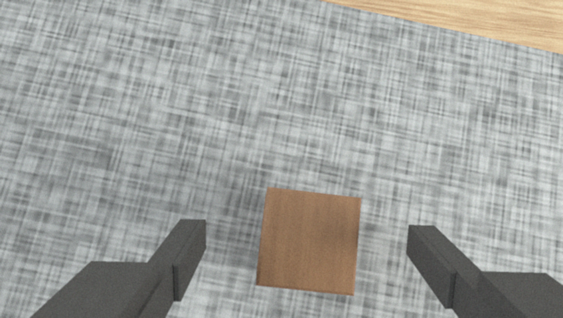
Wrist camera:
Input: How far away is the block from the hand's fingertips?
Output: 0.4 cm
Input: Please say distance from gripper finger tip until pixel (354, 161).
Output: 7.0 cm
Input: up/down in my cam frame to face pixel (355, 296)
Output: down
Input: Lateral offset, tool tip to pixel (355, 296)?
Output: 2.7 cm right
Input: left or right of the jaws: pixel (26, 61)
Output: left
